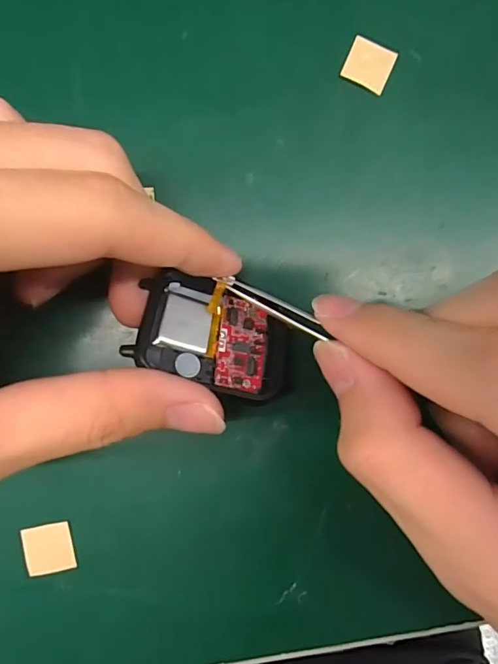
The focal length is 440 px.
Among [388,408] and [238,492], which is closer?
[388,408]

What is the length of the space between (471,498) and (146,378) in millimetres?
81

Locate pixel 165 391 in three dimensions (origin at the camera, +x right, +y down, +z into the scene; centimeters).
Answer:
(-2.1, 1.5, 11.3)

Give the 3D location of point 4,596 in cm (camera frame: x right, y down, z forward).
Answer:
(-8.0, 8.6, 14.4)

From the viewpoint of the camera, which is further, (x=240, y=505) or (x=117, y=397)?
(x=240, y=505)

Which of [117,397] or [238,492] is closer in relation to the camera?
[117,397]

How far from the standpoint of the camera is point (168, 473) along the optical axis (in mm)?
145

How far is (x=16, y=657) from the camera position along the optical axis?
0.479 feet

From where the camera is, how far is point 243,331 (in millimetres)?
137

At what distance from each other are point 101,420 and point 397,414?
0.232 feet

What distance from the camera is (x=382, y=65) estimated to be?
14.9cm

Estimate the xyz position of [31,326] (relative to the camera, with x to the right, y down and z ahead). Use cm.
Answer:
(-6.7, -0.2, 13.7)

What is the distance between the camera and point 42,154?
0.101 m

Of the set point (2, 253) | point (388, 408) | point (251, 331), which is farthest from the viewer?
point (251, 331)

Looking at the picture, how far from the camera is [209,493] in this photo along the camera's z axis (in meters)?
0.148

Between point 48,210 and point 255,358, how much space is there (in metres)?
0.070

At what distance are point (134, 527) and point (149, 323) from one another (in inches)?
2.82

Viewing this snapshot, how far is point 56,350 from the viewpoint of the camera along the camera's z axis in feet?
0.470

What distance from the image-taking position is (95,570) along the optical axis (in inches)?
5.77

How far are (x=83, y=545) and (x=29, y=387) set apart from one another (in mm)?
71

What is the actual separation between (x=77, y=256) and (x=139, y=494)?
0.281 ft

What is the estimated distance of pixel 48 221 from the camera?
0.090 m

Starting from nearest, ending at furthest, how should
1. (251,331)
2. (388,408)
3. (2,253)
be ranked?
(2,253) → (388,408) → (251,331)
